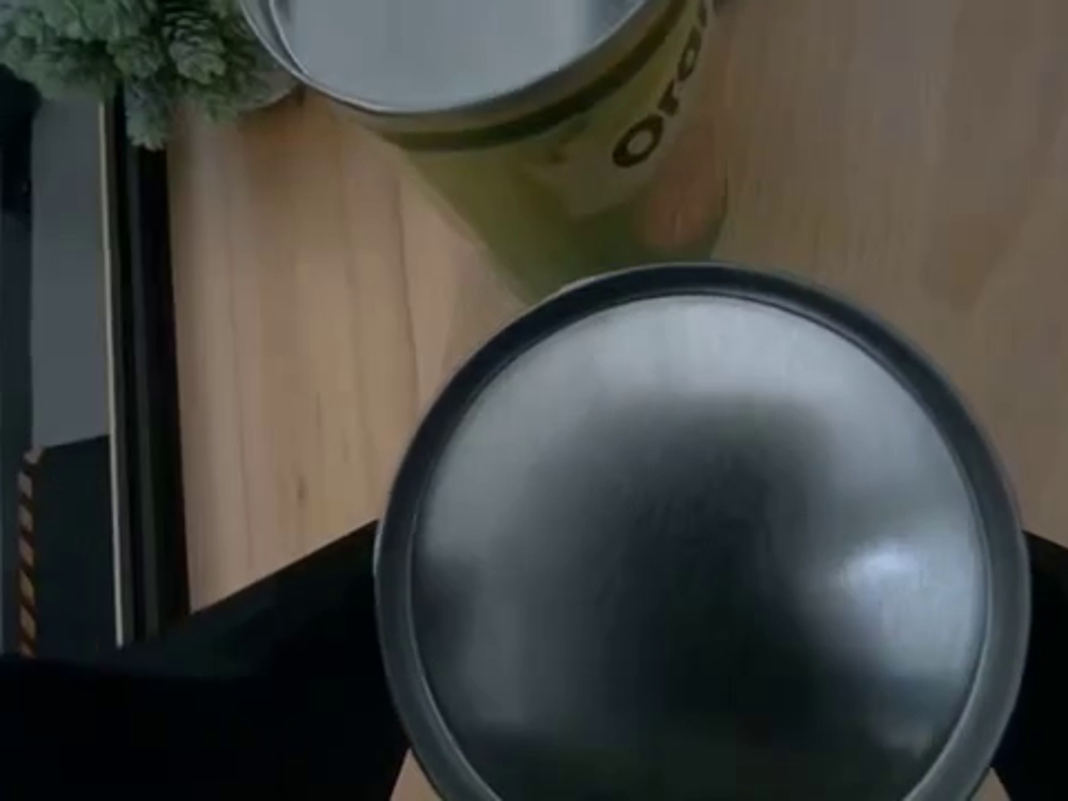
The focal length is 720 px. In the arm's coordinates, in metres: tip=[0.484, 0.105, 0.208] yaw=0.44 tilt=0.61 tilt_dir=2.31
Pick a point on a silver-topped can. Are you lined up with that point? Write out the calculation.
Silver-topped can: pixel (697, 559)
Spot straight below the gripper: (700, 532)
Offset right in the image ≈ 0.003 m
Offset up in the image ≈ -0.005 m
Image right, in the arm's axes = (cos(yaw), sin(yaw)) = (cos(0.44), sin(0.44)) = (0.905, 0.426)
Image up, in the arm's axes = (-sin(yaw), cos(yaw)) = (-0.426, 0.905)
Move = offset right × image right + offset up × image up = 0.003 × (0.905, 0.426) + (-0.005) × (-0.426, 0.905) = (0.005, -0.003) m
Target = tip + move = (0.484, 0.105) + (0.005, -0.003) = (0.489, 0.102) m
Length of the move = √(0.005² + (-0.003)²) = 0.006 m
Lined up (within 0.02 m)? 0.006 < 0.02, so yes
